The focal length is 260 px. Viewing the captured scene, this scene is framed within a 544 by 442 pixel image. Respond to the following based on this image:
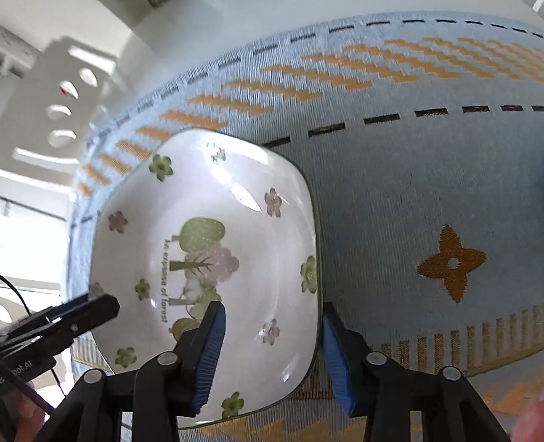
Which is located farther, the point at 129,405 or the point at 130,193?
the point at 130,193

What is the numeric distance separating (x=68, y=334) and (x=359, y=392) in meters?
0.17

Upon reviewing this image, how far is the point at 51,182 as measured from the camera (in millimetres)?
319

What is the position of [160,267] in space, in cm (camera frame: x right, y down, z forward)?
(-8.8, 3.5, 18.8)

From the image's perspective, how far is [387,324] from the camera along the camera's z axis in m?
0.13

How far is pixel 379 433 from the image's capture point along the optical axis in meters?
0.04

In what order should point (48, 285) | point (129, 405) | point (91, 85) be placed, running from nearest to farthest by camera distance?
point (129, 405)
point (91, 85)
point (48, 285)

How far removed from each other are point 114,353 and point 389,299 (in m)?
0.20

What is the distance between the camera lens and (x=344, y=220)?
0.15 metres

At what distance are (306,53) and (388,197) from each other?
0.16 metres

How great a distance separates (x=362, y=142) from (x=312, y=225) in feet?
0.25

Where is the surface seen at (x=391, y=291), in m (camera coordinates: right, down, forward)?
(0.068, 0.039, 0.132)

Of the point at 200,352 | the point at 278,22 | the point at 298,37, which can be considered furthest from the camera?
the point at 278,22

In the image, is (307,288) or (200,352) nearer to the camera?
(200,352)

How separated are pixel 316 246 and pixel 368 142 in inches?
3.45

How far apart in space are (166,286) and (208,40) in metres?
0.31

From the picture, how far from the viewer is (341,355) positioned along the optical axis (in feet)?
0.26

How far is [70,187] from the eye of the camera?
344 mm

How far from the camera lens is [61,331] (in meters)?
0.11

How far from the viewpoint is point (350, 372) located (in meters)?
0.07

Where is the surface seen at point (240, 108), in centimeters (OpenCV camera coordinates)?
(-2.7, -9.9, 21.1)

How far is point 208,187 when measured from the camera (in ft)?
0.59
